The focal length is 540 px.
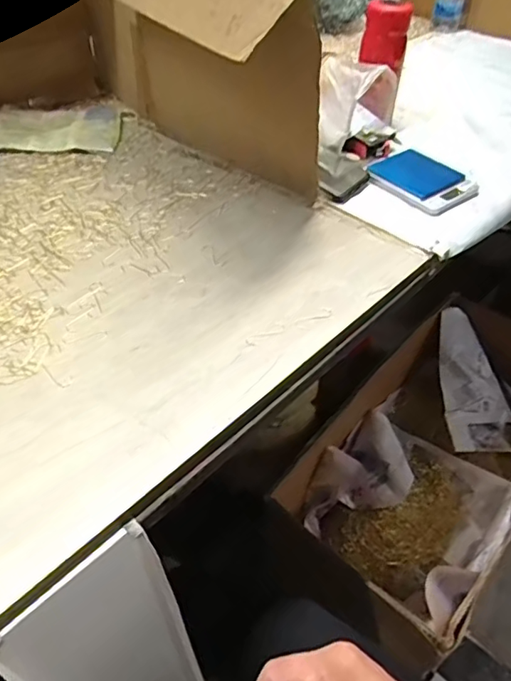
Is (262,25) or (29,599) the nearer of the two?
(29,599)

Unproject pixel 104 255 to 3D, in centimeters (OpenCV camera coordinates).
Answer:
(-17.2, -9.7, 62.3)

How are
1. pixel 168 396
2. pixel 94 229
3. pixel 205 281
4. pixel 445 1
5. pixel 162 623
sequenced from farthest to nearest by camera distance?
pixel 445 1 > pixel 94 229 > pixel 205 281 > pixel 168 396 > pixel 162 623

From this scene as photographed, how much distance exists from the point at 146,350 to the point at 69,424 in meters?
0.099

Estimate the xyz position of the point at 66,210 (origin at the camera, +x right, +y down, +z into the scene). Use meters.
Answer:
(-0.241, -0.166, 0.692)

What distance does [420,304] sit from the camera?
1110 millimetres

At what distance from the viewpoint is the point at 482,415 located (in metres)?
1.006

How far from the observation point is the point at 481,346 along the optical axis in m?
1.079

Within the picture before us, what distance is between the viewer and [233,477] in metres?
0.887

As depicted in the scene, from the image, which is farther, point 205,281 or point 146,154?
point 146,154

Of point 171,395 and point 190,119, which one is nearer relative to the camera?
point 171,395

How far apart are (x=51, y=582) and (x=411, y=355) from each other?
2.739 ft

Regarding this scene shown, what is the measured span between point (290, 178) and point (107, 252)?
0.845 ft

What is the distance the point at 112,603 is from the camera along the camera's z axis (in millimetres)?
391

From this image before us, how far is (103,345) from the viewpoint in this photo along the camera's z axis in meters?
0.520

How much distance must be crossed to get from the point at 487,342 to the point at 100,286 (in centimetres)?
80.0

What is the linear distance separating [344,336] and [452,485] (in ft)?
1.916

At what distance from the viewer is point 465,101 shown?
3.425 ft

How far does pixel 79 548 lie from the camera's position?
386mm

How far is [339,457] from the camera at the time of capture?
92.2 cm

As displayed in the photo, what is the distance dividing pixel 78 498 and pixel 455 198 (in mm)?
586

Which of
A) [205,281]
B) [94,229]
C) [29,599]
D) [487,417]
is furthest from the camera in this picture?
[487,417]

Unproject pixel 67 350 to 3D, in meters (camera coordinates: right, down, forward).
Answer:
(-0.177, 0.009, 0.517)
